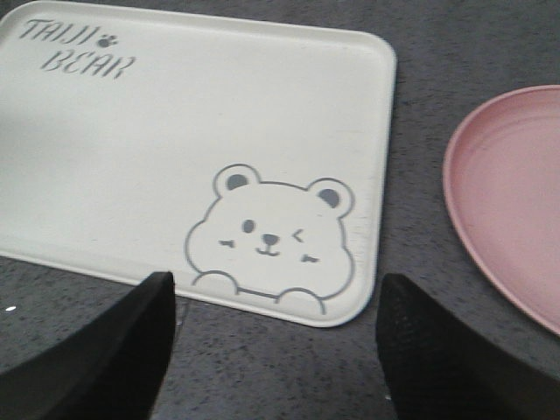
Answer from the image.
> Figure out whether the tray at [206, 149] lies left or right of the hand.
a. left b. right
a. left
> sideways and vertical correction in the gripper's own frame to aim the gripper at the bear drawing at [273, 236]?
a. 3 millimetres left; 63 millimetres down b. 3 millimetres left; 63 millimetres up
a. 3 millimetres left; 63 millimetres down
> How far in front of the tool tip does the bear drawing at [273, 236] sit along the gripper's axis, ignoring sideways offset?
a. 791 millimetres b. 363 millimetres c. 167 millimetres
c. 167 millimetres
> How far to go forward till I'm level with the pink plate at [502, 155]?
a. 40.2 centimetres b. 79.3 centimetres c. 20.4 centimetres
c. 20.4 centimetres
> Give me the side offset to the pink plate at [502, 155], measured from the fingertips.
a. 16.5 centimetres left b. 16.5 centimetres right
b. 16.5 centimetres right
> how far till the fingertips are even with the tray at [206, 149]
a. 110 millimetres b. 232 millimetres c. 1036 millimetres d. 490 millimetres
b. 232 millimetres
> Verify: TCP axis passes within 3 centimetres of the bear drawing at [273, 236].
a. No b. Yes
a. No
